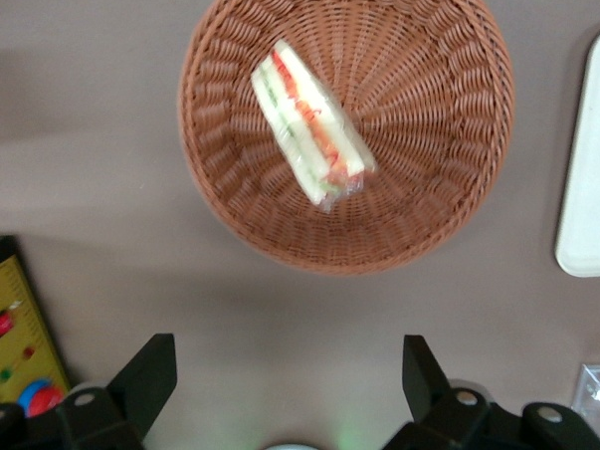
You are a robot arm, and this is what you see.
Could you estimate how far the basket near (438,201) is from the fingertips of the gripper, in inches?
10.6 inches, roughly.
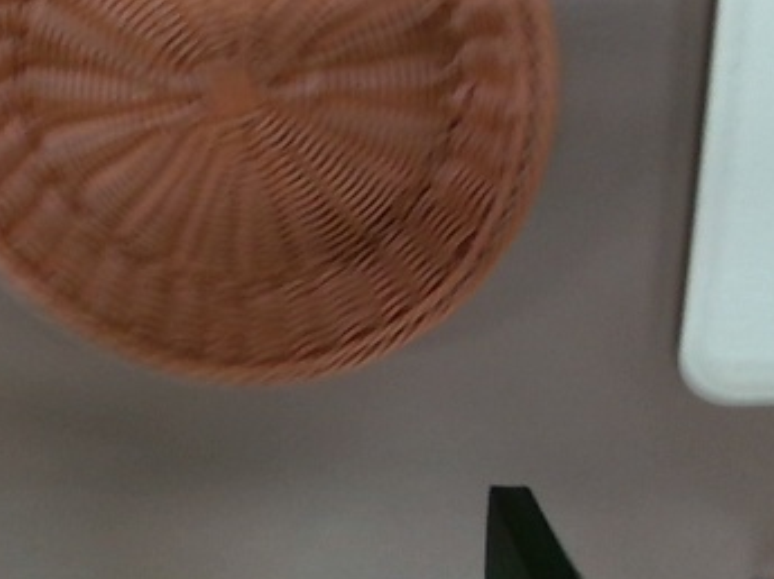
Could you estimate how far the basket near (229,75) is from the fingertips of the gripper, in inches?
11.8 inches, roughly.
